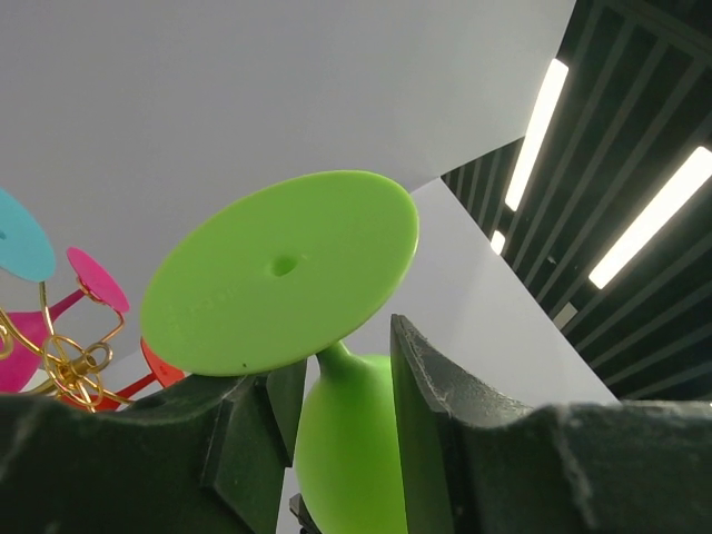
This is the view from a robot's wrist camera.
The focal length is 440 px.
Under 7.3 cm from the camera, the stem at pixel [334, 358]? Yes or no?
no
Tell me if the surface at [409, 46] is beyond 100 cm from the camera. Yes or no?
no
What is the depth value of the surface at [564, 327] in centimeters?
The surface at [564, 327] sits about 345.1 cm away.
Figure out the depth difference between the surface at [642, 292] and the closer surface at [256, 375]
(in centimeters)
By about 241.2 cm.
